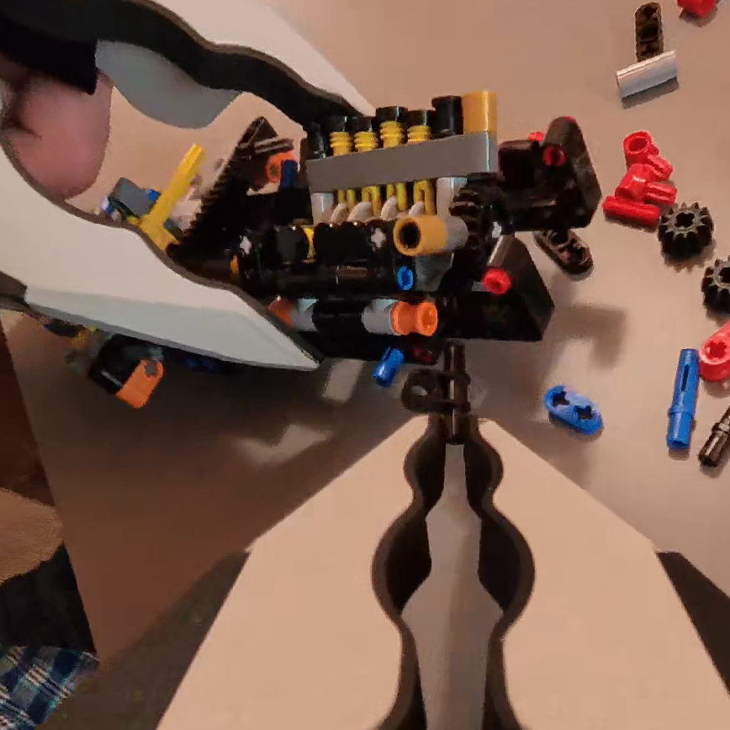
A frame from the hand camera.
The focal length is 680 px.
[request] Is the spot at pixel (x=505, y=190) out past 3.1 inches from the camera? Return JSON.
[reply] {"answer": true}
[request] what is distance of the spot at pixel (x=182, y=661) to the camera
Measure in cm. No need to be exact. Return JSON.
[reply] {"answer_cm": 8}
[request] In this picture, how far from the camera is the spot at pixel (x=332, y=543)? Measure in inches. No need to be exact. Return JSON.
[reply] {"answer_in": 4}
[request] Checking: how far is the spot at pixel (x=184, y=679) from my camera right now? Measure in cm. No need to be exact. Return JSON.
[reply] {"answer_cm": 7}
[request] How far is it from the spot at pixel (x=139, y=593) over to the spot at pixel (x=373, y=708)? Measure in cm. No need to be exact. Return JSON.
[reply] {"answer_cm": 16}
